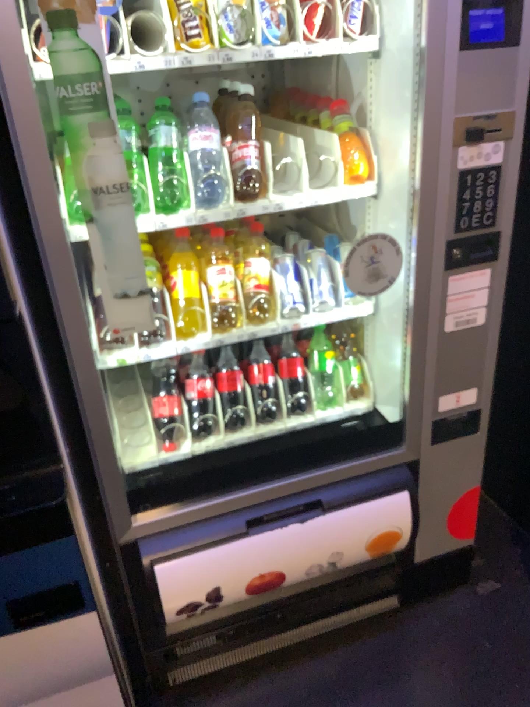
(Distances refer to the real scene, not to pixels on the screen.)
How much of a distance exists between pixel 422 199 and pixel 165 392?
83 cm

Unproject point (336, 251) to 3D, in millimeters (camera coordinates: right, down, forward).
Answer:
(173, -224, 1418)

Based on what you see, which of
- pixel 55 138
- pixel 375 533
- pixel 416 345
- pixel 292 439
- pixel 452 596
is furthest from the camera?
pixel 452 596

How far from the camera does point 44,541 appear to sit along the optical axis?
3.30 feet

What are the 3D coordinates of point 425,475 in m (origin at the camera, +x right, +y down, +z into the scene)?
(0.38, 0.30, 1.41)

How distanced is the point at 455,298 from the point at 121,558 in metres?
0.90

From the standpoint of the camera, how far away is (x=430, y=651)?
1.49 metres

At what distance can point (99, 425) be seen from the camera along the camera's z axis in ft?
3.64

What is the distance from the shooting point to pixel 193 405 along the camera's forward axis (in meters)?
1.44

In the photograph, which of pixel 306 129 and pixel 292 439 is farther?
pixel 292 439

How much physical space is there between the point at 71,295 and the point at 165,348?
282mm

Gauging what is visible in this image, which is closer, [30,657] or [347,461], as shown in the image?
[30,657]

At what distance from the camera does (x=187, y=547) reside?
121 centimetres

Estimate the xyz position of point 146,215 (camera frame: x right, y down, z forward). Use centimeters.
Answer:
(-23, -26, 119)

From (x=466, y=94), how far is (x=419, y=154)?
15cm

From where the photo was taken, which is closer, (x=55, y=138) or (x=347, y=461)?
(x=55, y=138)

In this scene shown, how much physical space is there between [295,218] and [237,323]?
534 millimetres

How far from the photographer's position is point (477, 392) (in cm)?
136

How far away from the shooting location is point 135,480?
123cm

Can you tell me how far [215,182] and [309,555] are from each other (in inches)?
31.8

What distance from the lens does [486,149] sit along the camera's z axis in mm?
1096

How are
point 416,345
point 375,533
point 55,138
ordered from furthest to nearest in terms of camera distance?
point 375,533 > point 416,345 > point 55,138

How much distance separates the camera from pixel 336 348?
1.53m
